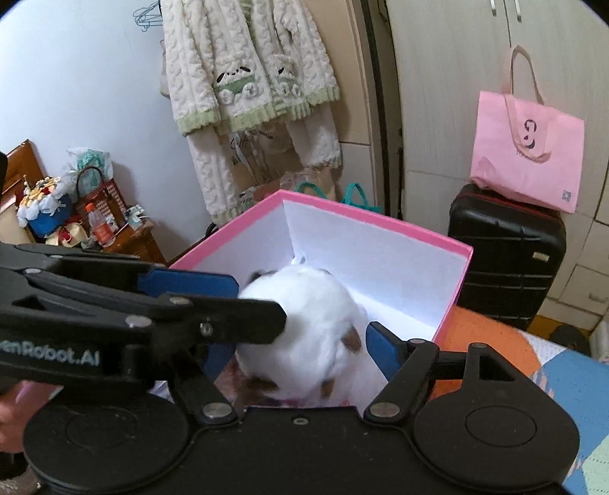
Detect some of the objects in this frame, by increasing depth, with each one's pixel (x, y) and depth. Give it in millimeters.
- pink white box: [407, 278]; 251 mm
- black suitcase: [519, 249]; 566 mm
- white fluffy jacket: [232, 66]; 647 mm
- plastic bottle: [102, 230]; 854 mm
- wooden nightstand: [141, 243]; 934 mm

